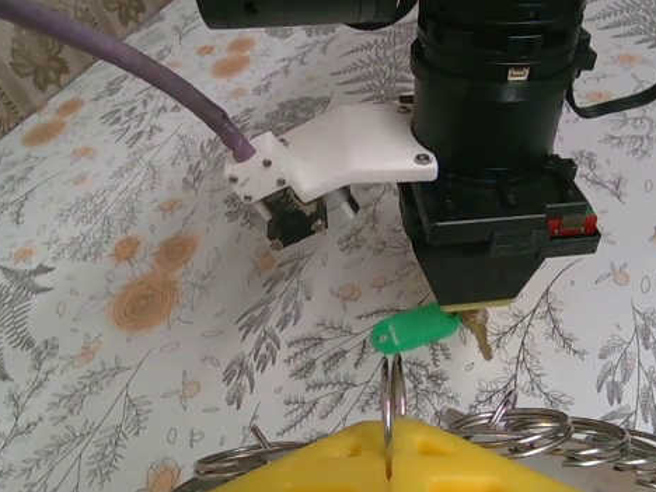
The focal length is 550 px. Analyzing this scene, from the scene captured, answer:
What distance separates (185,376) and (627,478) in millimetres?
240

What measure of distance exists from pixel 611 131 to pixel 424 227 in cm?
24.6

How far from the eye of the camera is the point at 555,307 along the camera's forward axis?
0.916 ft

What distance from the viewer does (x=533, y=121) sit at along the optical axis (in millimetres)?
183

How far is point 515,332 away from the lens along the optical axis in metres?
0.274

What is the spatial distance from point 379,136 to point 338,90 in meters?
0.277

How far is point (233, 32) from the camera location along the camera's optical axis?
59.1cm

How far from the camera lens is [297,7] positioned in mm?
161

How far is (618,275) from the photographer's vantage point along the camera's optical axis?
28.3 centimetres

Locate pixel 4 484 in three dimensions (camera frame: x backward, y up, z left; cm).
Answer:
(-28.5, -11.9, 16.0)

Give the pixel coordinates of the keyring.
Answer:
[388,394]

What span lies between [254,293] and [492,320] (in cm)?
14.1

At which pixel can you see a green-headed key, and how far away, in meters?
(412, 328), 0.281 meters

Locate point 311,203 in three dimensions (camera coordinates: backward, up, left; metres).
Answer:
(-0.210, 0.016, 0.006)

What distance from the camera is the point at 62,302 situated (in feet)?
1.202

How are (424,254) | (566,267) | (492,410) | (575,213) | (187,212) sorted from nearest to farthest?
(575,213) < (424,254) < (492,410) < (566,267) < (187,212)

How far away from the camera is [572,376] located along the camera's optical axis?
0.251 m

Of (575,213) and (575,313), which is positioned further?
(575,313)
